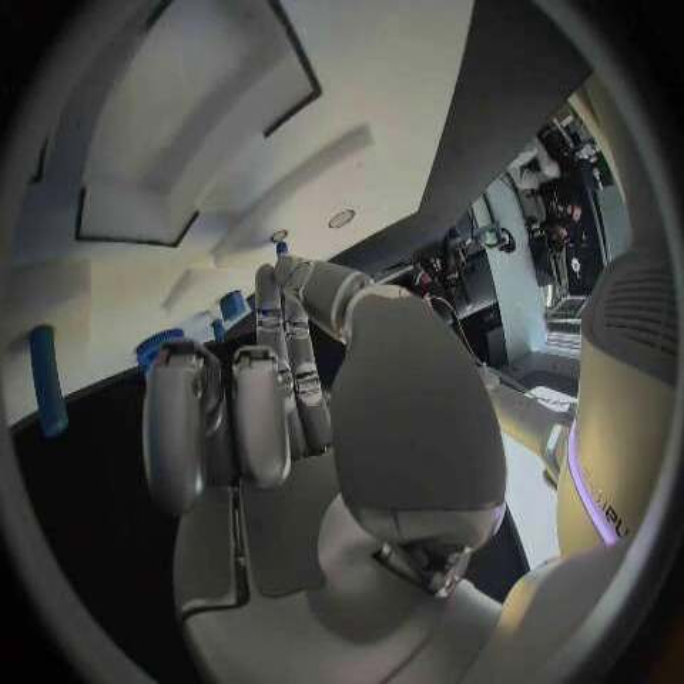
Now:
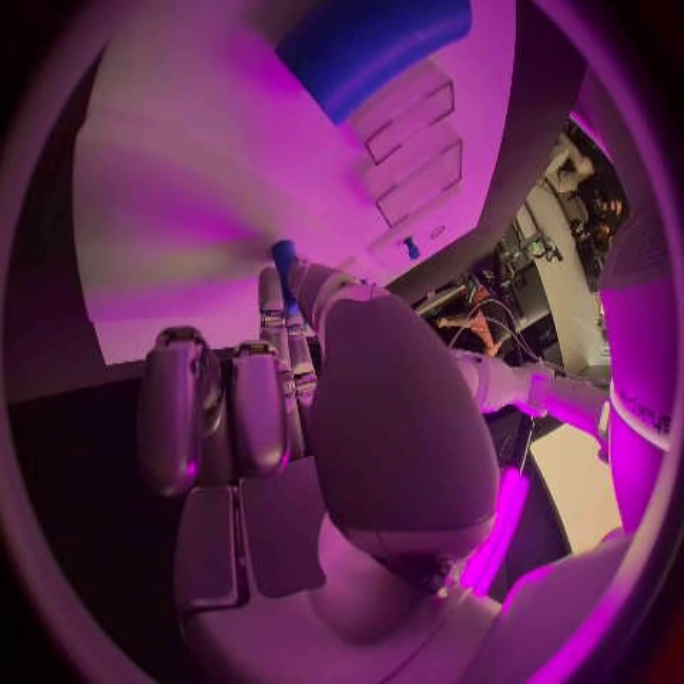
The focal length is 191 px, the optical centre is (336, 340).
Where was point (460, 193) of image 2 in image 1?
[379, 152]
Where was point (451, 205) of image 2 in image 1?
[359, 175]
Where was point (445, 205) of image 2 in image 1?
[344, 175]
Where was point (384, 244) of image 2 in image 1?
[232, 250]
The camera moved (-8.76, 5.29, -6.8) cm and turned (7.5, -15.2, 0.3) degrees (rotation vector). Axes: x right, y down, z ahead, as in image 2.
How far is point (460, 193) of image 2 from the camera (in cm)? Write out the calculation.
Same point in image 1: (379, 152)
Lens distortion: too large to triangulate
Depth ≈ 16.0 cm
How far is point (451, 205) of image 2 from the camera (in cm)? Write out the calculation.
Same point in image 1: (359, 175)
Lens distortion: too large to triangulate
Depth ≈ 17.4 cm
